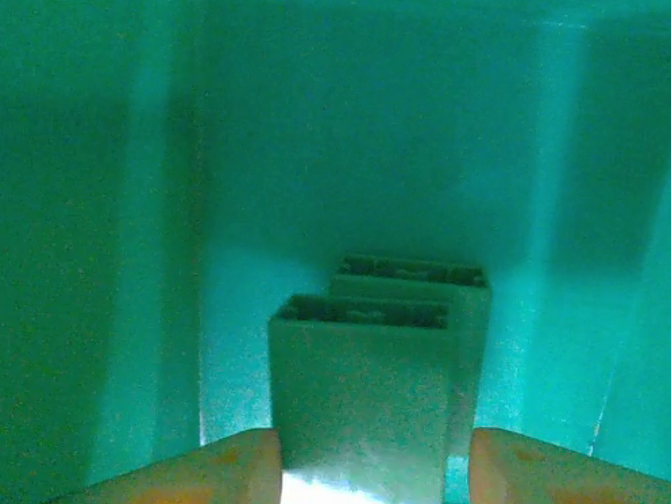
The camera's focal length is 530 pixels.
Prompt: I want to know how far the greenish-looking lego at (362, 401) is from the camera.
Response: 8.8 centimeters.

Prompt: Distance from the greenish-looking lego at (362, 401) to the spot at pixel (128, 314)?
Response: 4.3 centimeters.

Prompt: If I'm looking through this camera, how far away is the spot at pixel (342, 88)?
Response: 10.6 centimeters.

Prompt: Is the spot at pixel (128, 314) less than 20 centimeters from the camera? (yes/no)
Response: Yes.

